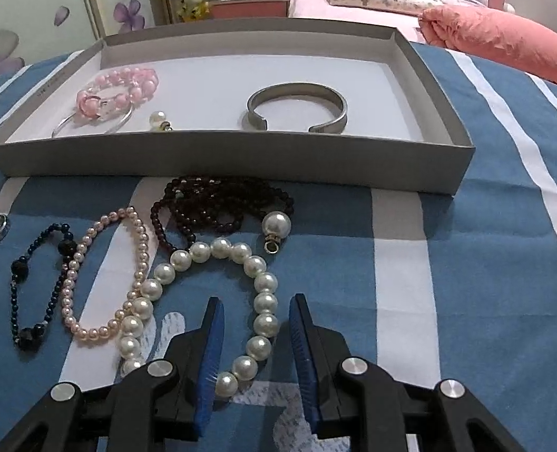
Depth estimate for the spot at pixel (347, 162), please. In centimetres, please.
15.6 centimetres
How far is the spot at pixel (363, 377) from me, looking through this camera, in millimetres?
72 millimetres
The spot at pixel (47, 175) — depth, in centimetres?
18.4 centimetres
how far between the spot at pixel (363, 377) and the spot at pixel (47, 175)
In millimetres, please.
225 millimetres
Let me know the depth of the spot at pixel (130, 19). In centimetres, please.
144.5 centimetres
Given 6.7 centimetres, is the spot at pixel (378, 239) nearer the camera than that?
no
